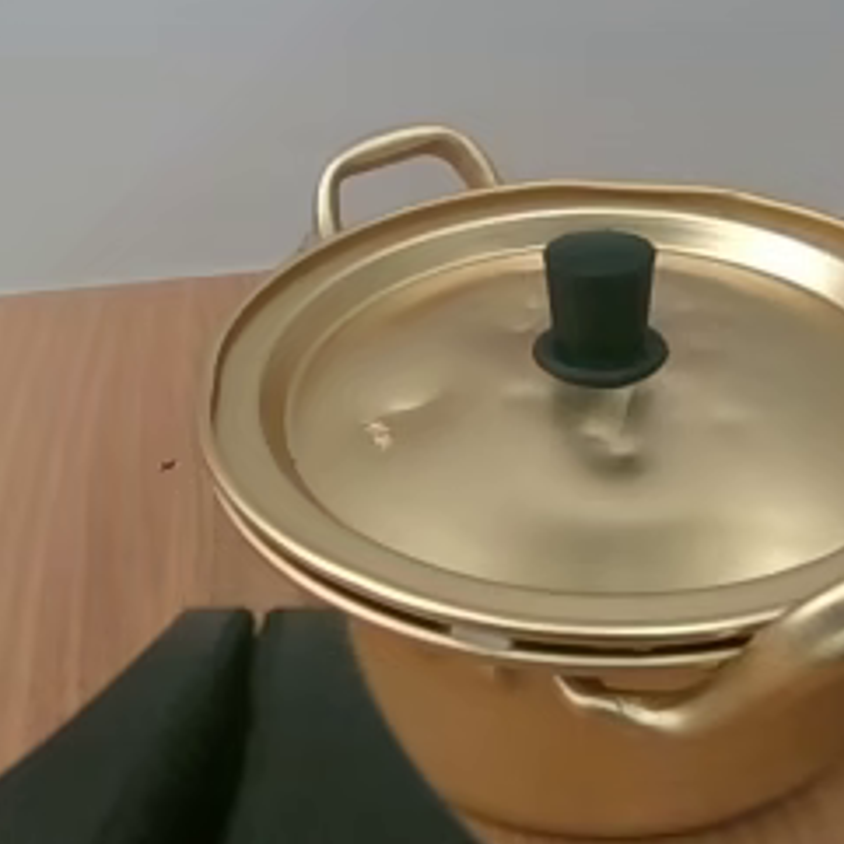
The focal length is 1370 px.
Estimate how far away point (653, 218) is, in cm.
34.7
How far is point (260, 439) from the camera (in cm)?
27.7
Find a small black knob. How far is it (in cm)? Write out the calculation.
Location: (604, 348)
Edges: (602, 232), (602, 386)
Size in pixels = 386 − 232 = 154 px
Actual size ≈ 3.1 cm
Depth = focal length × actual size / size in pixels = 1370 × 3.1 / 154 = 27.6 cm
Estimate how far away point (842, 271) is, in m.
0.320
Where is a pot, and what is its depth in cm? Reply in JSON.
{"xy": [635, 464], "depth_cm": 25.7}
